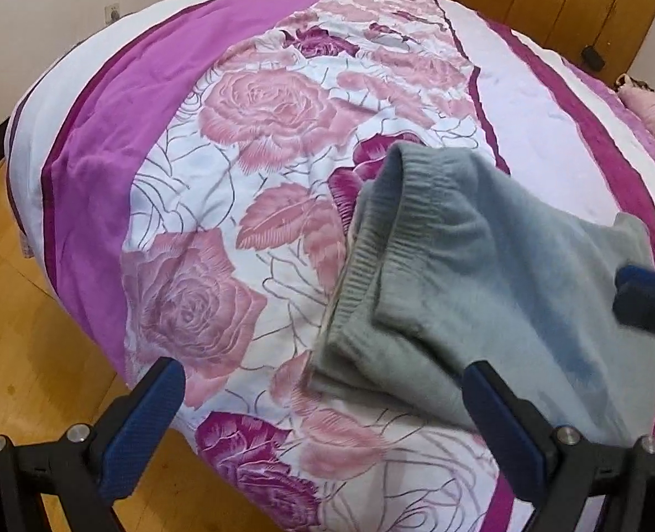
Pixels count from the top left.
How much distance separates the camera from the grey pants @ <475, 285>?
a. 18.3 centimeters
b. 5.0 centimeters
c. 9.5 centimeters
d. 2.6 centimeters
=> a
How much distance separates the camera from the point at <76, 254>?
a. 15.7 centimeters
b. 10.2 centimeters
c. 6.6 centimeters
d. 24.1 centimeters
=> d
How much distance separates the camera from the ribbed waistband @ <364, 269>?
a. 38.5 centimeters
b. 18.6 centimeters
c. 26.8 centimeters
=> b
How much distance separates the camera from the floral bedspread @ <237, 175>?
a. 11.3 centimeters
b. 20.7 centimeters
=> b
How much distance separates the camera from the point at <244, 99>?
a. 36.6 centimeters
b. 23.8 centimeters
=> b
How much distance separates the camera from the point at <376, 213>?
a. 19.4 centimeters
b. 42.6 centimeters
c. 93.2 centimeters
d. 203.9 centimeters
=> a
